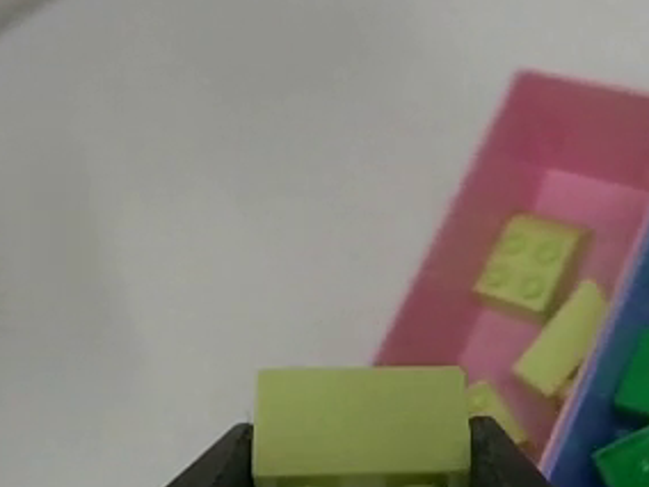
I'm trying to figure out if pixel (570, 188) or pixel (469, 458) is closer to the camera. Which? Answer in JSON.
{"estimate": "pixel (469, 458)"}
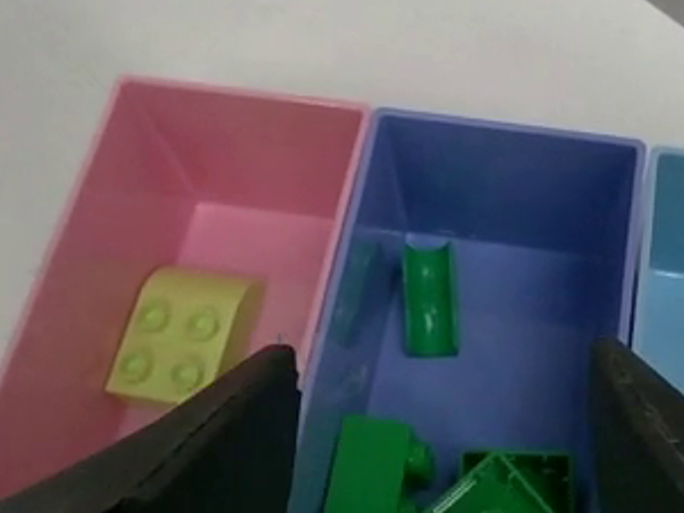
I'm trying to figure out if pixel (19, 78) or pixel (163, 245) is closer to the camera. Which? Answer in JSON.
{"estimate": "pixel (163, 245)"}
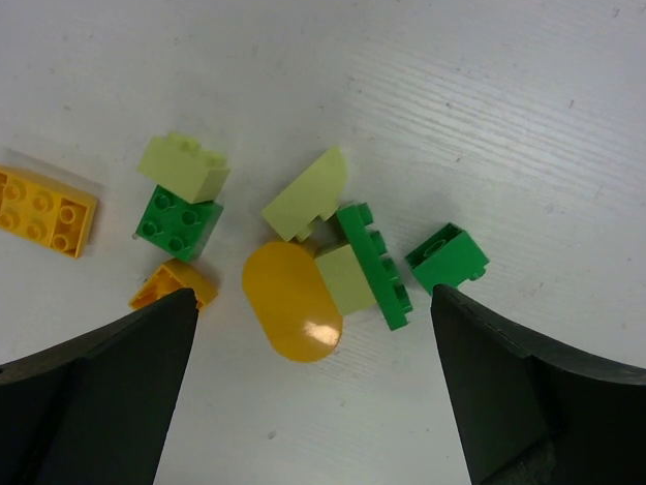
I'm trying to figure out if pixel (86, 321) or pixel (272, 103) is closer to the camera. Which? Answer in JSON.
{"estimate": "pixel (272, 103)"}
